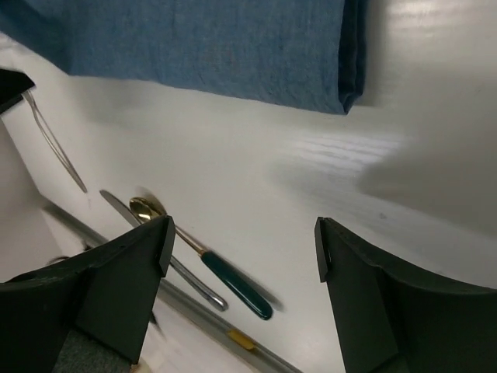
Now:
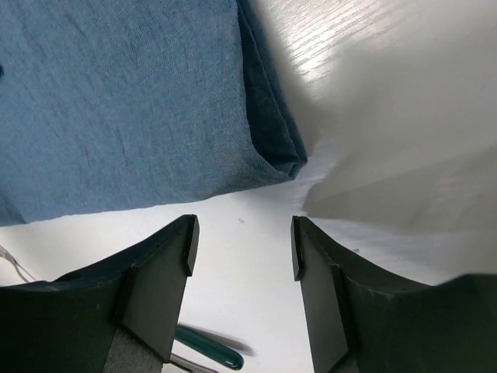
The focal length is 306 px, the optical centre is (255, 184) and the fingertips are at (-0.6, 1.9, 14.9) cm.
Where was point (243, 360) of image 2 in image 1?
[272, 313]
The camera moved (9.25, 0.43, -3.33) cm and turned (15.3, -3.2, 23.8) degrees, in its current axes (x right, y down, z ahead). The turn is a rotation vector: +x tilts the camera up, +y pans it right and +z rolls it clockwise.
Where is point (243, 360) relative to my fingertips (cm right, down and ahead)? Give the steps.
In image 1: (272, 313)
Lens distortion: small
With the camera's turn undone = (272, 313) rotated by (-15.3, 3.2, -23.8) degrees = (371, 397)
Disparity in x = 371 - 243 = 128 px
Pixels from centre = 371 - 255 = 116 px
Depth = (focal length * move right - pixels from centre * move ahead) / disparity = (306 * 9.25 - 116 * (-3.33)) / 128 = (2830.5 - (-386.28)) / 128 = 3216.78 / 128 = 25.1 cm
Right of the camera ≈ -1.0 cm
Down from the camera ≈ 14.6 cm
From the fingertips = (right, down, depth) - fingertips = (-1.0, 14.6, 25.1) - (-0.6, 1.9, 14.9) = (-0.4, 12.7, 10.2) cm
Would the fingertips close on that exact spot? no
